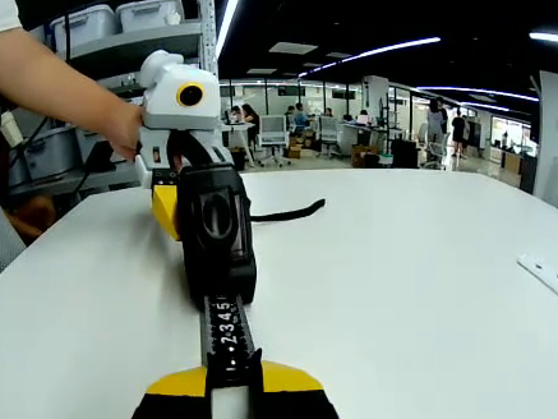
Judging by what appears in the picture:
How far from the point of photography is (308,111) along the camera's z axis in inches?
221.68

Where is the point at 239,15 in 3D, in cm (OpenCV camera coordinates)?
(-45.9, -301.5, 337.0)

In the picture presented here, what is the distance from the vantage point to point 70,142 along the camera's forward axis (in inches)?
41.04

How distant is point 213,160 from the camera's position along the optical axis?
25.6 cm

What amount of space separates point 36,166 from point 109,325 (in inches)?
55.46

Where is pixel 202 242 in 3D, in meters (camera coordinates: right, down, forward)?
(-0.044, 0.018, 0.149)

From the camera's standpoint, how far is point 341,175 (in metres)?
0.542

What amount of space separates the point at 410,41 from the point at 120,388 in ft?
17.378

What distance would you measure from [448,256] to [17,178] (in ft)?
5.713

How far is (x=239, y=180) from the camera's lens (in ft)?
0.558

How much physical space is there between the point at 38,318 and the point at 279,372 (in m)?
0.179

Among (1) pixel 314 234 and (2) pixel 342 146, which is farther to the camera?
(2) pixel 342 146

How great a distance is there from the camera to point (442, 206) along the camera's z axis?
380 mm

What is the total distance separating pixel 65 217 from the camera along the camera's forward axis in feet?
1.109

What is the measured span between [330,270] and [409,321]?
7.8 centimetres

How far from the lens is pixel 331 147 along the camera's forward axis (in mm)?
5025

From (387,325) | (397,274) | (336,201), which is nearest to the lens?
(387,325)

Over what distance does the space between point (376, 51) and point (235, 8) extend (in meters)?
2.953

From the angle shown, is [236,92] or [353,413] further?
[236,92]

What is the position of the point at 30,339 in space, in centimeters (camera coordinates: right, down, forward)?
(-16.2, 8.3, 10.5)

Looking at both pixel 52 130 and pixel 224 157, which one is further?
pixel 52 130

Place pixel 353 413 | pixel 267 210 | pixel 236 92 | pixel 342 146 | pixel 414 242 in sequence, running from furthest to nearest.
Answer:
pixel 236 92
pixel 342 146
pixel 267 210
pixel 414 242
pixel 353 413

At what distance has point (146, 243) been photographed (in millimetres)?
249
